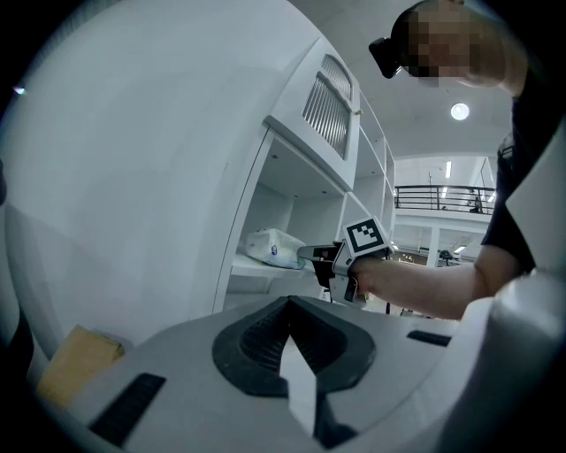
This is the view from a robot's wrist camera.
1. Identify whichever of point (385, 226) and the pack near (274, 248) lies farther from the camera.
point (385, 226)
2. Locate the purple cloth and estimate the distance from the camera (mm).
not found
